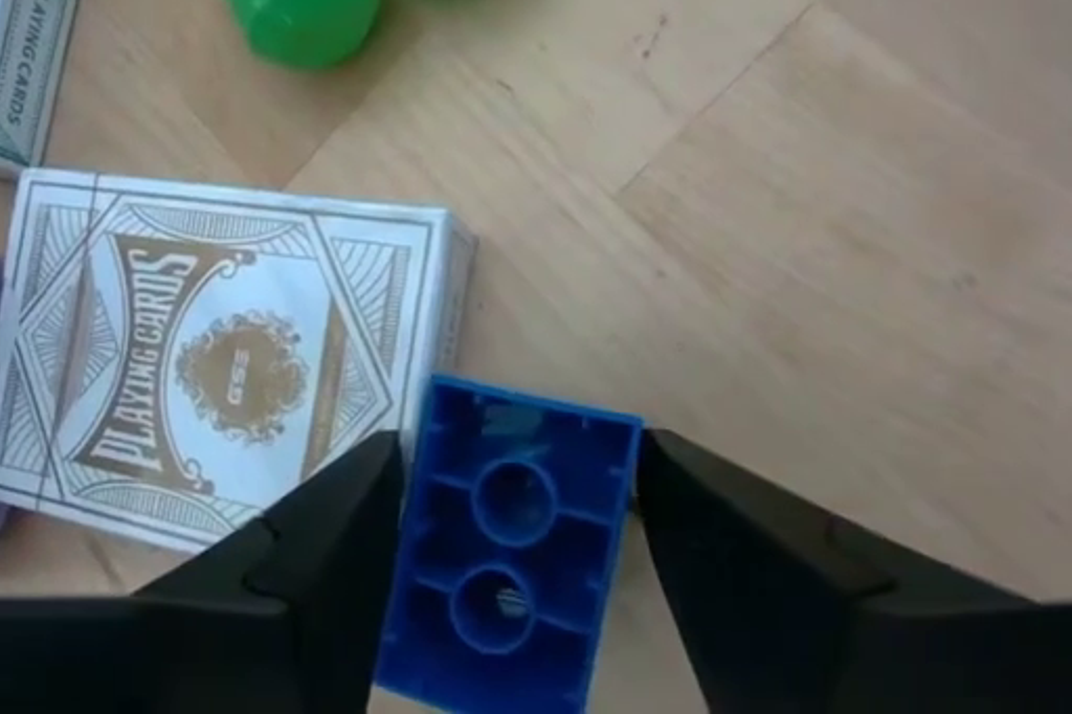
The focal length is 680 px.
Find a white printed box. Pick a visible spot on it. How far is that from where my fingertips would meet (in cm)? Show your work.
Where the fingertips would meet: at (517, 456), depth ~ 10.9 cm
White printed box: at (227, 319), depth ~ 11.8 cm
Ahead = object depth - fingertip depth = 11.8 - 10.9 = 0.9 cm
Right of the fingertips ~ -5.0 cm
Down from the fingertips ~ -2.2 cm
Straight-line distance = sqrt(ahead**2 + right**2 + down**2) = sqrt(0.9**2 + (-5.0)**2 + (-2.2)**2) = 5.5 cm
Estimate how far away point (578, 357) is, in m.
0.121
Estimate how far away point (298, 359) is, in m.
0.114
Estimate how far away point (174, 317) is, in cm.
12.0
